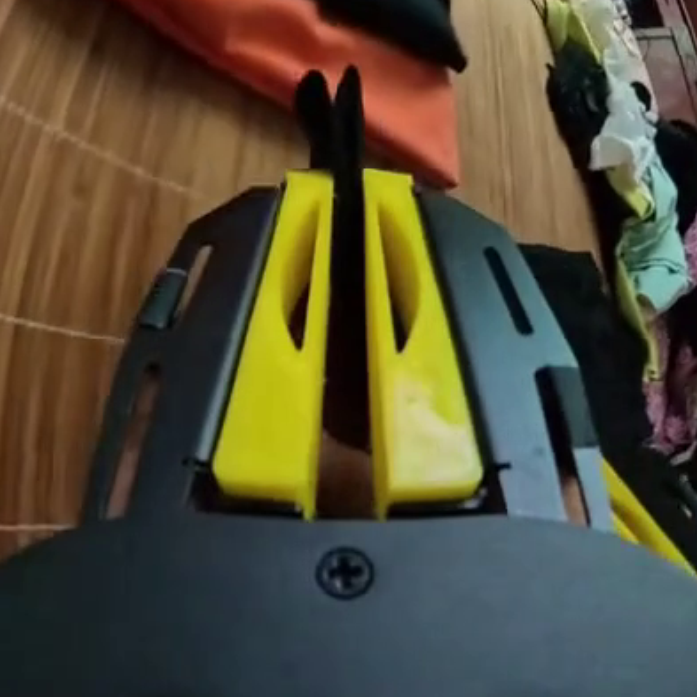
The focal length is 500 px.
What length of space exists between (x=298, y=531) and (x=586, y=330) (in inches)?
24.40

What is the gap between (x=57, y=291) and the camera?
15.3 cm

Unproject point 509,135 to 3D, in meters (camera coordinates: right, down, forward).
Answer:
(0.174, -0.216, 0.479)

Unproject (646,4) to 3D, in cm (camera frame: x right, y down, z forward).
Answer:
(139.7, -143.3, 164.7)

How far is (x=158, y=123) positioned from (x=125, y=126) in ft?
0.057

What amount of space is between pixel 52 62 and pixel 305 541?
0.172 meters

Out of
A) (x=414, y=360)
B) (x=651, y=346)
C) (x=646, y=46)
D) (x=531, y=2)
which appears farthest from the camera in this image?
(x=646, y=46)

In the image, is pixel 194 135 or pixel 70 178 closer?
pixel 70 178

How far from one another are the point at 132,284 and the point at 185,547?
0.143 metres

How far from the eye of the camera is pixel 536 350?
82 millimetres

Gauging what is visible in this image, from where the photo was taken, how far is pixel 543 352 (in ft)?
0.270

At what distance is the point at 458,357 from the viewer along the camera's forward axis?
0.083 metres

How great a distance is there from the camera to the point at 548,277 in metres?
0.510

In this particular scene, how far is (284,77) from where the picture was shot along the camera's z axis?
215 millimetres

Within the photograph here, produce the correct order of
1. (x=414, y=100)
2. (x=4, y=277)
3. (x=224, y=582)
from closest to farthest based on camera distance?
(x=224, y=582) → (x=4, y=277) → (x=414, y=100)

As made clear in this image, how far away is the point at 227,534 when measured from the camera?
59mm

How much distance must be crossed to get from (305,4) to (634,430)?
0.774m

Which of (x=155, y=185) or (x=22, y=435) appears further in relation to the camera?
(x=155, y=185)

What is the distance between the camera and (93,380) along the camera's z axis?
0.548 feet

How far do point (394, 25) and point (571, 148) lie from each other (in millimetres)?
526

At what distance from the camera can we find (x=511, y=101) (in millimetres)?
491

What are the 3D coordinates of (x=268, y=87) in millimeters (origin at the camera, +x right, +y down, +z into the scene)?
(-40, -124, 217)

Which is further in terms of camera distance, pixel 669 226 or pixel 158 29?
pixel 669 226
